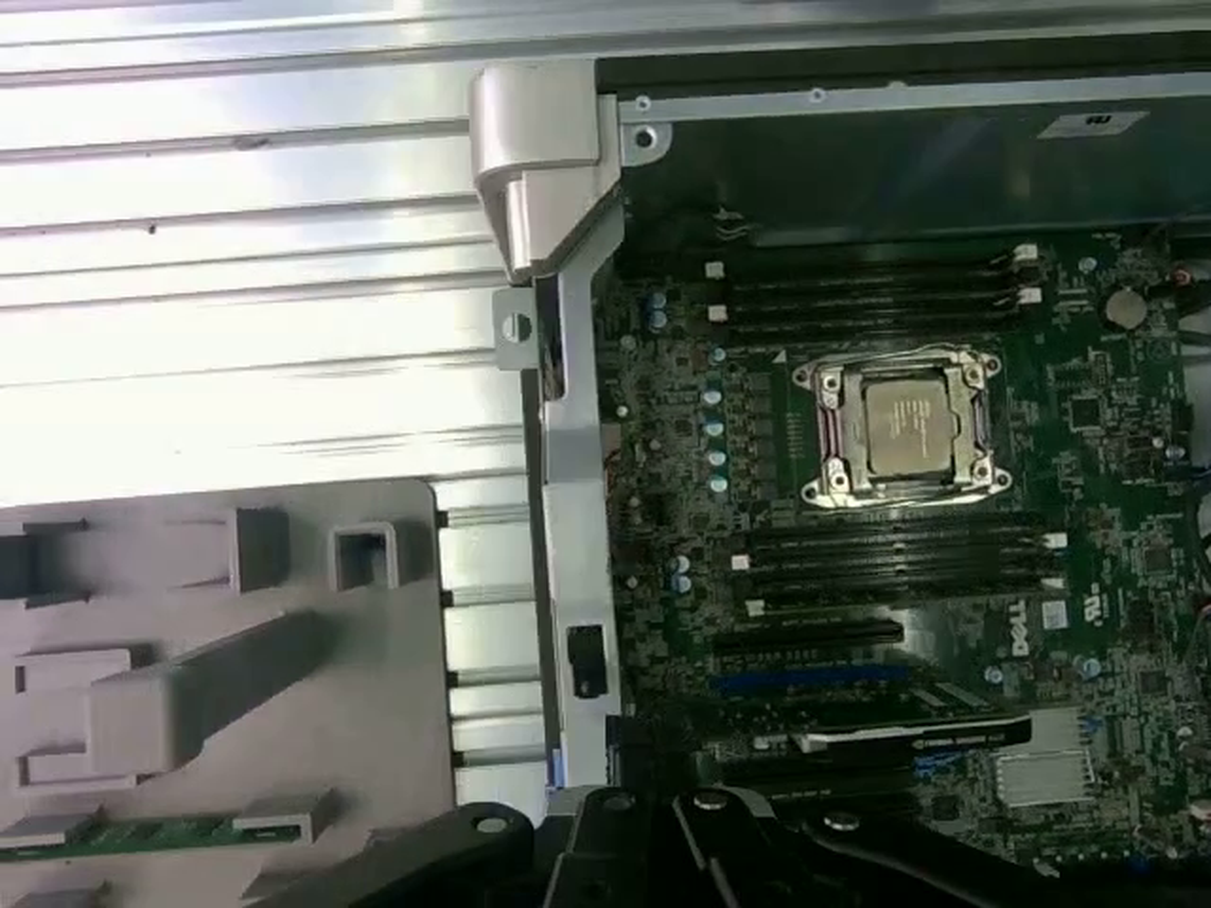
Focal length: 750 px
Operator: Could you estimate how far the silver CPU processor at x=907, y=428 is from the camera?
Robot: about 35.4 centimeters
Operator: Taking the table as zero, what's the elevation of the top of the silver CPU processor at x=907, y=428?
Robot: about 2.5 centimeters
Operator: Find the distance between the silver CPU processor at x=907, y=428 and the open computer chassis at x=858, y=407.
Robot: about 2.5 centimeters
